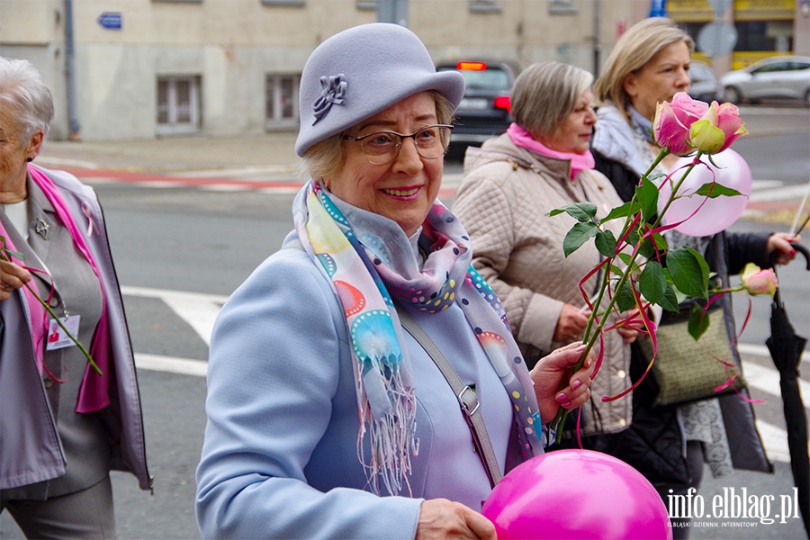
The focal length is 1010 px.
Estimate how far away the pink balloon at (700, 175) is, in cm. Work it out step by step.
Opposite edges: (658, 191), (751, 191)
Real size: about 30.1 cm
Size in the image = 751 - 658 = 93 px
Distance = focal length * real size / size in the image = 1010 * 30.1 / 93 = 326.9 cm
